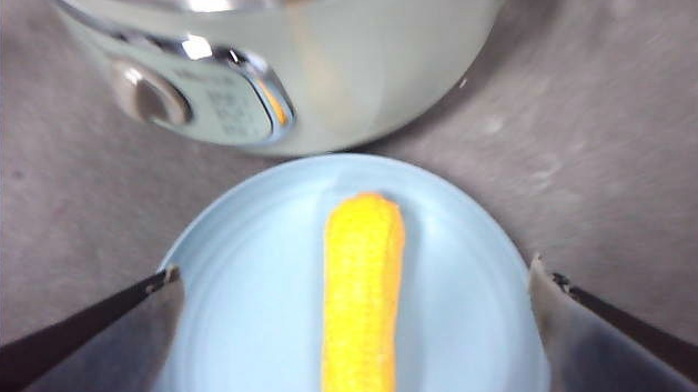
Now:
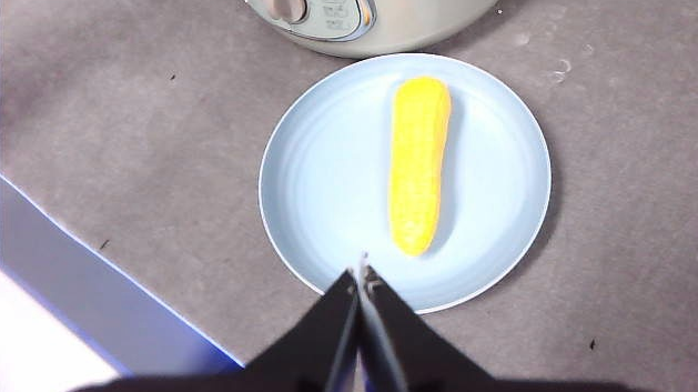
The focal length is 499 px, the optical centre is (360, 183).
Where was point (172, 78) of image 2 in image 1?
[18, 176]
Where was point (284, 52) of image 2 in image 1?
[176, 137]
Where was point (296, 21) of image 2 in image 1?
[178, 124]
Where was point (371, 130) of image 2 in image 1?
[297, 263]
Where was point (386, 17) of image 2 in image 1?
[311, 114]
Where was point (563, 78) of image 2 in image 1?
[549, 182]
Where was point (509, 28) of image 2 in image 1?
[477, 107]
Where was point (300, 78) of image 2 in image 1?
[198, 176]
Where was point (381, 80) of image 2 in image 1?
[309, 189]
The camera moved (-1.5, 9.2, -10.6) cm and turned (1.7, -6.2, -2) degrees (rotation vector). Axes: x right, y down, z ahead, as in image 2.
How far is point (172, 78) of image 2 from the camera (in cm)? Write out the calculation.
Match in image 1: (18, 176)
Lens distortion: small
With the camera's turn undone = (18, 176) rotated by (-1.7, 6.2, 2) degrees = (92, 181)
Parallax in y = 181 - 78 = 103 px
Pixels from centre = 181 - 183 = -2 px
Depth = (focal length × move down - pixels from centre × move ahead) / parallax = (499 × 9.2 - (-2) × (-10.6)) / 103 = (4590.8 - 21.2) / 103 = 4569.6 / 103 = 44.4 cm
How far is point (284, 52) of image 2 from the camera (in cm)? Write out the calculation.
Match in image 1: (176, 137)
Lens distortion: small
With the camera's turn undone = (176, 137) rotated by (-1.7, 6.2, 2) degrees = (237, 148)
Parallax in y = 148 - 52 = 96 px
Pixels from centre = 148 - 183 = -35 px
Depth = (focal length × move down - pixels from centre × move ahead) / parallax = (499 × 9.2 - (-35) × (-10.6)) / 96 = (4590.8 - 371) / 96 = 4219.8 / 96 = 44.0 cm
